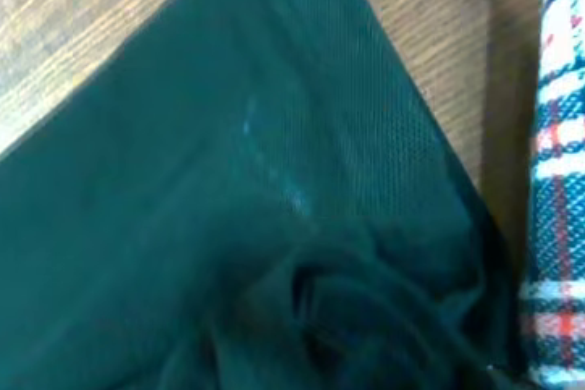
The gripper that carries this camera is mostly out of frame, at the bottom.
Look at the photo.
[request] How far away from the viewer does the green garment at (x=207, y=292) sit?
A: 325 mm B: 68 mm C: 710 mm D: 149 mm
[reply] D
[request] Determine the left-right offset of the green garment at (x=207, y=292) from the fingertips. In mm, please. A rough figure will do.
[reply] 4 mm left
